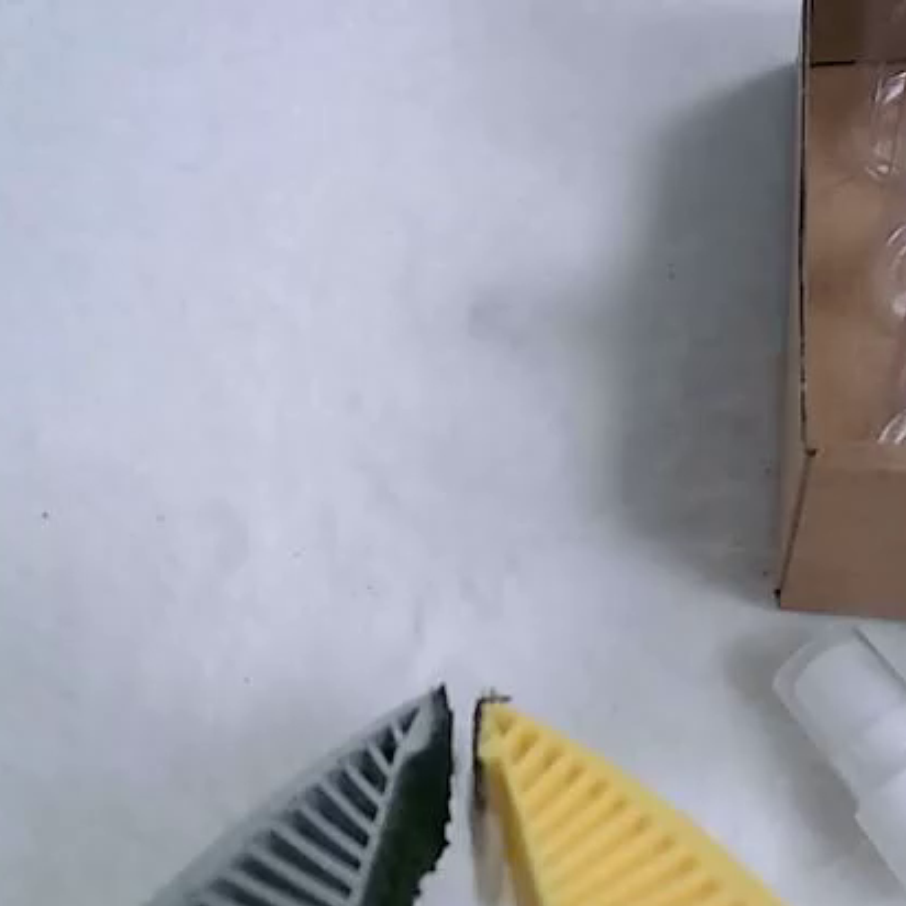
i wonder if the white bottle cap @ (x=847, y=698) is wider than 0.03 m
no

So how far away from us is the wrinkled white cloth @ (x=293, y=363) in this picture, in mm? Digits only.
214

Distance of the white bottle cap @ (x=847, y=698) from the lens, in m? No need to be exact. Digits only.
0.16

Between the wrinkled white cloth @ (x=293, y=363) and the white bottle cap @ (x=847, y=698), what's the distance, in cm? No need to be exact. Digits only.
13

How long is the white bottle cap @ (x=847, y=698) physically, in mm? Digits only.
24

